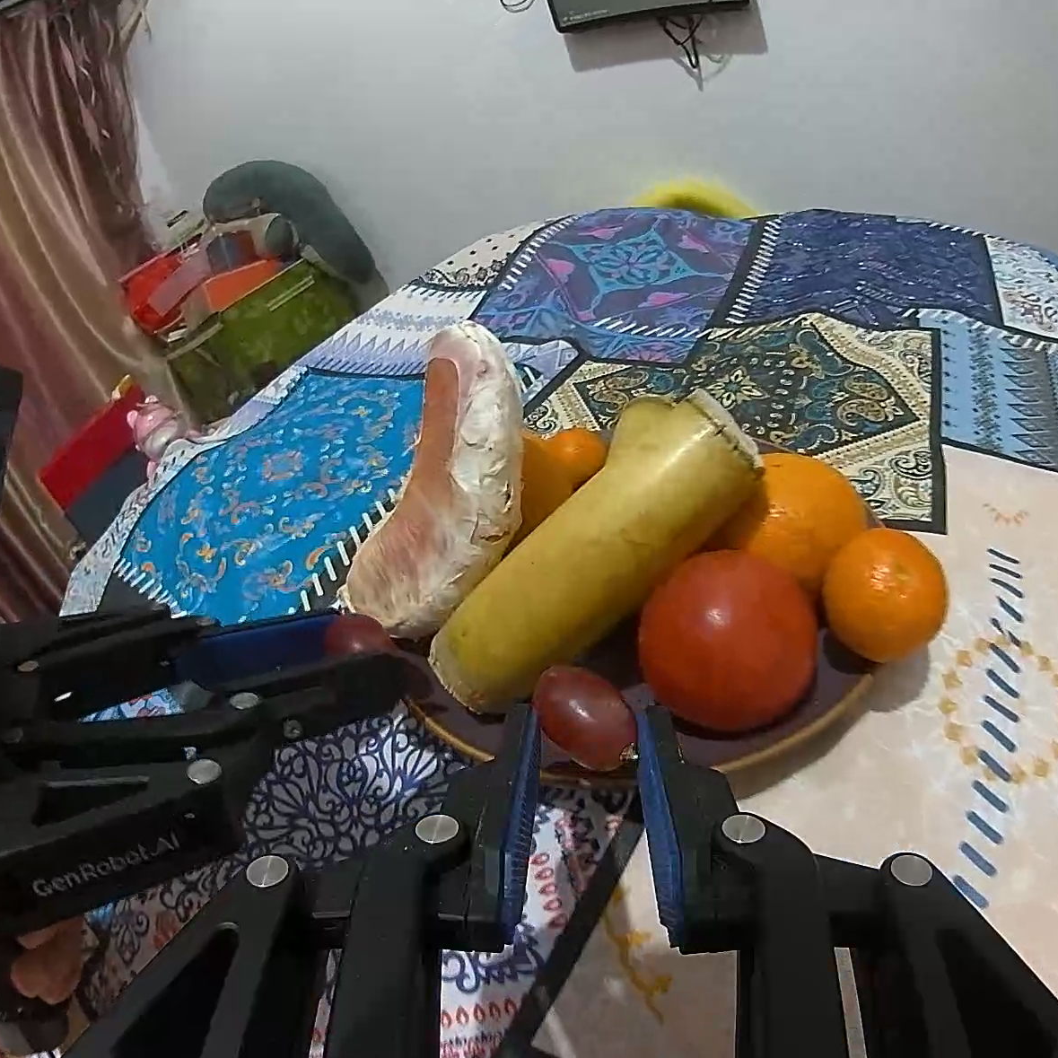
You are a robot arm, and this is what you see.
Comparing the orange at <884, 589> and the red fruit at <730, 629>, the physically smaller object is the orange.
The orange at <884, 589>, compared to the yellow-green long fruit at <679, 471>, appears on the right side in the image.
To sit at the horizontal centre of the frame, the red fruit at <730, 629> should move left.
